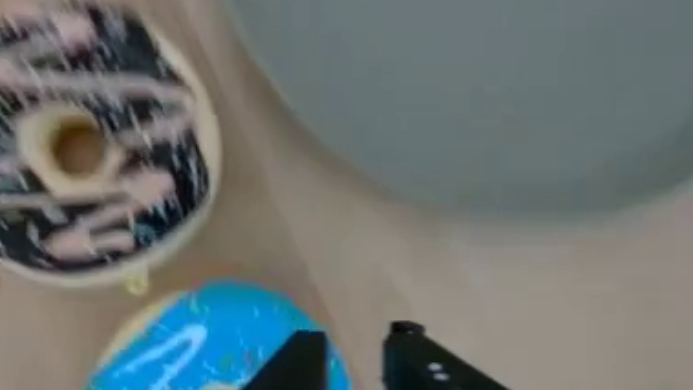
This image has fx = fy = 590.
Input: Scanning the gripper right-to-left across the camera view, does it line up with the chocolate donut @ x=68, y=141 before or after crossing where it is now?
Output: After.
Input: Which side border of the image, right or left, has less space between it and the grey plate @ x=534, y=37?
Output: Right.
